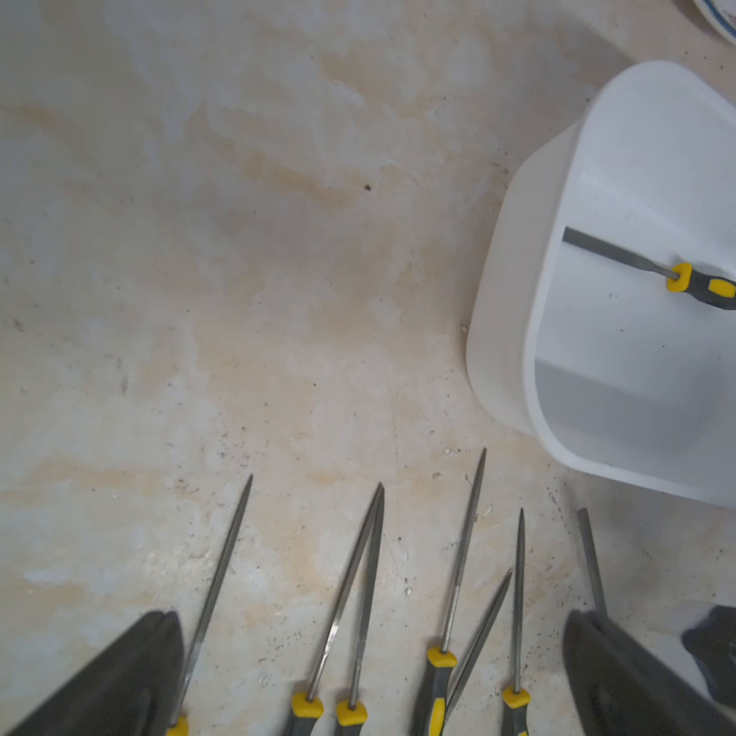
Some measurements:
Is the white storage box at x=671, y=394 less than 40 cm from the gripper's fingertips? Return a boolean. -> true
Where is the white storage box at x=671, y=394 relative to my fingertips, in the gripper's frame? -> right 21.4 cm, then down 4.5 cm, then forward 18.4 cm
